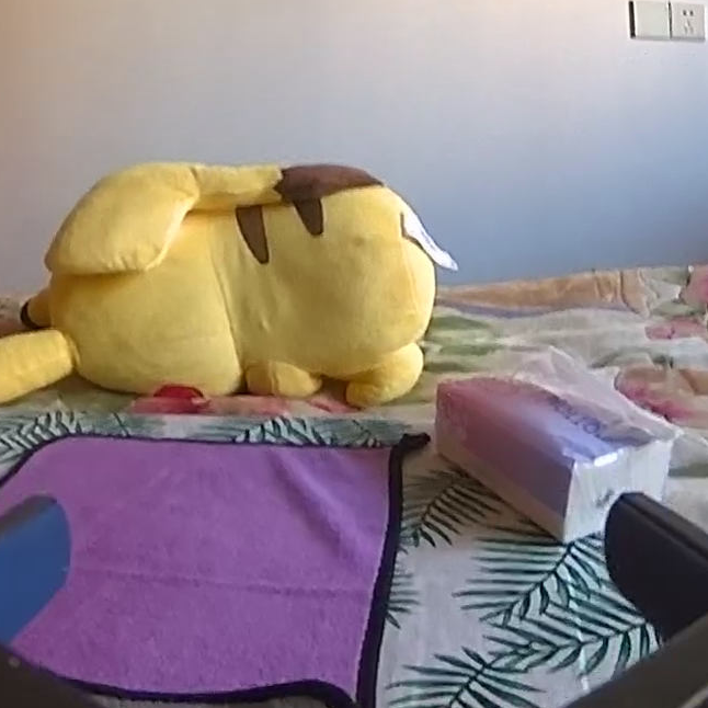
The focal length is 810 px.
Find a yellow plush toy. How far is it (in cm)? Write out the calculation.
Pixel: (285, 282)
Opposite edges: (187, 164), (187, 385)
Span in pixels = 385 - 164 = 221 px
Real span ≈ 21.3 cm
Depth = focal length × real span / span in pixels = 810 × 21.3 / 221 = 78.1 cm
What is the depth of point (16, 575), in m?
0.105
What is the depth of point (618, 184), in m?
1.683
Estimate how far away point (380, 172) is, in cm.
175.0
